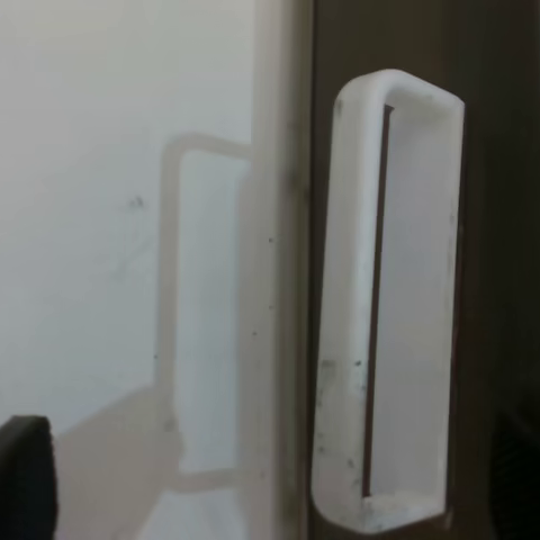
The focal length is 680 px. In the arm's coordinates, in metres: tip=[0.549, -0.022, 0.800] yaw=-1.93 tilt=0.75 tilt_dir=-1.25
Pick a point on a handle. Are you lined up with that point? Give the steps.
Handle: at (365, 441)
Spot straight below the gripper: (93, 398)
Gap right in the image ≈ 0.031 m
Gap up in the image ≈ -0.005 m
Image right, in the arm's axes = (cos(yaw), sin(yaw)) = (cos(-1.93), sin(-1.93)) = (-0.352, -0.936)
Image up, in the arm's axes = (-sin(yaw), cos(yaw)) = (0.936, -0.352)
Move = gap right × image right + gap up × image up = 0.031 × (-0.352, -0.936) + (-0.005) × (0.936, -0.352) = (-0.016, -0.027) m
Target = tip + move = (0.549, -0.022) + (-0.016, -0.027) = (0.533, -0.049) m
Length of the move = √((-0.016)² + (-0.027)²) = 0.031 m
Lined up (within 0.02 m)? 0.031 ≥ 0.02, so no
